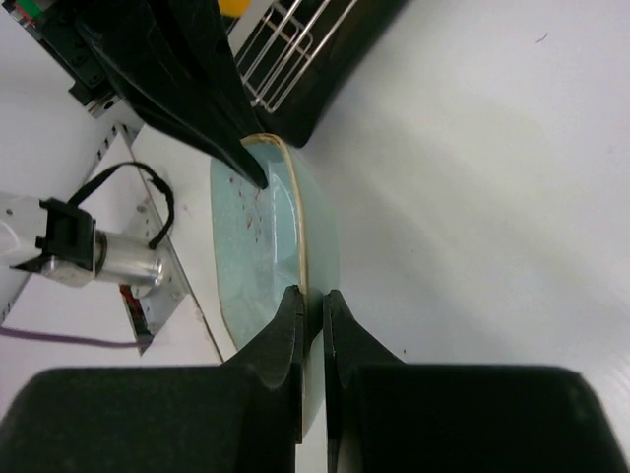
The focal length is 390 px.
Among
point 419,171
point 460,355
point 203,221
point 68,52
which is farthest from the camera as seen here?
point 203,221

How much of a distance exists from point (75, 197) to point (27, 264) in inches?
4.35

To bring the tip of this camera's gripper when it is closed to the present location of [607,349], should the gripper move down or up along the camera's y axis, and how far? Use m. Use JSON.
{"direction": "down", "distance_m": 0.045}

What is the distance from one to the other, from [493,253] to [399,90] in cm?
18.0

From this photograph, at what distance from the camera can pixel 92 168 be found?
2.576 ft

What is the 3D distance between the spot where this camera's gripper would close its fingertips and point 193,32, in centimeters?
11.4

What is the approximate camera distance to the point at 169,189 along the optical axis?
1.847 feet

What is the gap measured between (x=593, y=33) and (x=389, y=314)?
0.258 m

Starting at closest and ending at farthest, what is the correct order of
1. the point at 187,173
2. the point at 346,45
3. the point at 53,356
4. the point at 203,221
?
the point at 346,45, the point at 203,221, the point at 187,173, the point at 53,356

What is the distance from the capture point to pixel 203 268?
1.608 feet

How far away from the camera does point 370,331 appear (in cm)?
33.4

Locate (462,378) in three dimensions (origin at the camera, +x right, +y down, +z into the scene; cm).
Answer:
(1.2, 1.2, 3.4)

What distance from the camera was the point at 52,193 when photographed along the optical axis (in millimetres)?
785

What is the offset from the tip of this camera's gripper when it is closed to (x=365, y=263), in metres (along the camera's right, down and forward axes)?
(0.042, -0.001, 0.201)

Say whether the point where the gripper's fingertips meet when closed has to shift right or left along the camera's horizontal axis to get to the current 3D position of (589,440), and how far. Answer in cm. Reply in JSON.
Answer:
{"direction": "right", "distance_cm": 2.4}

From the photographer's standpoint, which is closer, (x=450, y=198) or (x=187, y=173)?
(x=450, y=198)

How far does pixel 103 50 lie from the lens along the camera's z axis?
12.9 centimetres

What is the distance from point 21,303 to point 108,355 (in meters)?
0.431

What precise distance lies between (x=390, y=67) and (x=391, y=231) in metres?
0.165

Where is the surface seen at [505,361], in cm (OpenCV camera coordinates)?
(12.8, 8.3, 26.8)

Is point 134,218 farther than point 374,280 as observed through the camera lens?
Yes

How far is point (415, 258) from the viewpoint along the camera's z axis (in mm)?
322

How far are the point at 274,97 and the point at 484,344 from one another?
29.1cm

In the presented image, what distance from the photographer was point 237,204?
0.275m

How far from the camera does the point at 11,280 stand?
836 mm

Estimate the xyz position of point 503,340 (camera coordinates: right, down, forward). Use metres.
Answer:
(0.127, 0.070, 0.270)

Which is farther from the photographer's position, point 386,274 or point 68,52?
point 386,274
